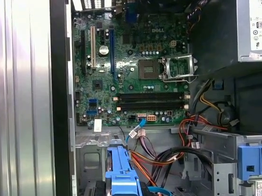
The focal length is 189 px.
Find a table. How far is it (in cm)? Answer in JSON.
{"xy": [20, 119], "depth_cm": 41.7}
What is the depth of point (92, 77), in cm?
40.0
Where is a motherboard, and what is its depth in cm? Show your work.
Location: (138, 71)
Opposite edges: (130, 15), (132, 124)
Size in pixels = sqrt((132 - 130)**2 + (124 - 15)**2) = 109 px
Actual size ~ 22.9 cm
Distance from the camera = focal length * actual size / size in pixels = 189 * 22.9 / 109 = 39.7 cm
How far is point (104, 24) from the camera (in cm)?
39.9
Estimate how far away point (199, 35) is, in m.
0.364
